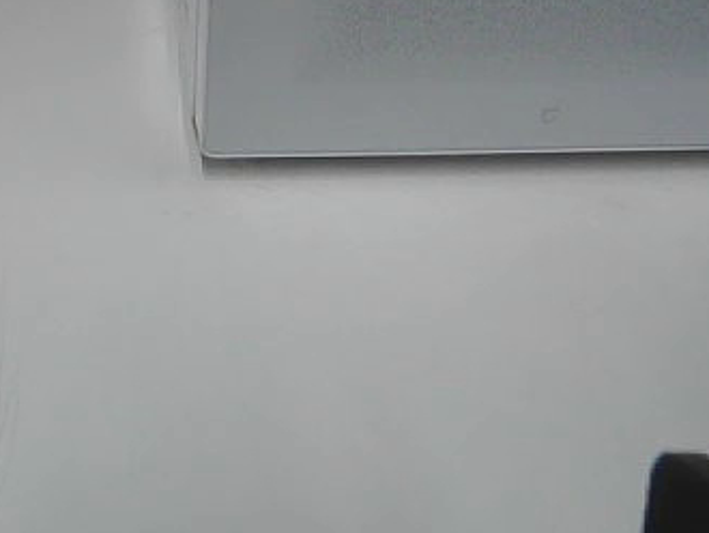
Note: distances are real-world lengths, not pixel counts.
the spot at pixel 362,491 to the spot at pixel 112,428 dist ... 10.4 centimetres.
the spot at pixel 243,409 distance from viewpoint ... 43.9 centimetres.
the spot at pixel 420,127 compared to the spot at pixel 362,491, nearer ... The spot at pixel 362,491.
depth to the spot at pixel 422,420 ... 44.8 centimetres.
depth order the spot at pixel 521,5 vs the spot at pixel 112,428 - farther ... The spot at pixel 521,5.
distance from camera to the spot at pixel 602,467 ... 44.5 centimetres.
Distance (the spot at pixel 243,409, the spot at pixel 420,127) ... 17.7 centimetres.
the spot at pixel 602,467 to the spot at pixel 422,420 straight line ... 7.3 centimetres.
